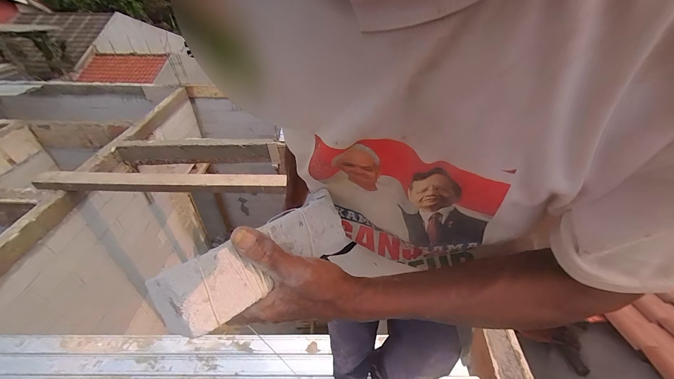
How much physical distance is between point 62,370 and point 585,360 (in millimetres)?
2619

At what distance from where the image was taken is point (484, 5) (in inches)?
5.48

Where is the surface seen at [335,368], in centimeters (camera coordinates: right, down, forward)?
(-0.4, 62.5, 98.9)

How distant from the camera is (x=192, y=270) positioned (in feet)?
0.736

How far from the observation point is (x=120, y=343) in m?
1.254

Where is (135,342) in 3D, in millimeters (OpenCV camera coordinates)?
(-893, 676, 1251)

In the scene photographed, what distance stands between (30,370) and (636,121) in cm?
191.8

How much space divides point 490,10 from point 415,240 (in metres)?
0.243

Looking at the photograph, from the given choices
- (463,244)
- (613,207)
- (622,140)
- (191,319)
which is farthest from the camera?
(463,244)

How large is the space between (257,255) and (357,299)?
104 millimetres

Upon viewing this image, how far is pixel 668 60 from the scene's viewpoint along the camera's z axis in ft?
0.421

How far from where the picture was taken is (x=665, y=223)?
0.523ft

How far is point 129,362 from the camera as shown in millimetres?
1178

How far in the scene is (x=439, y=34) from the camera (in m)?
0.155

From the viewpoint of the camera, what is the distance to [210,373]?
113.5 centimetres

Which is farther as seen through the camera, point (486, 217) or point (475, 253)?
point (475, 253)

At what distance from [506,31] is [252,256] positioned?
0.236 meters

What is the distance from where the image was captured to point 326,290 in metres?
0.262

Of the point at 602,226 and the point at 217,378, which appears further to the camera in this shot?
the point at 217,378

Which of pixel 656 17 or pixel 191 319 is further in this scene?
pixel 191 319

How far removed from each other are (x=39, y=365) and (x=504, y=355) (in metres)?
1.989

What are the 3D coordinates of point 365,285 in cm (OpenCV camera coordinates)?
(2.9, 9.5, 28.0)

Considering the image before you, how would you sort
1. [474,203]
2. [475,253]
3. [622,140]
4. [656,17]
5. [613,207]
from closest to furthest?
[656,17] → [622,140] → [613,207] → [474,203] → [475,253]
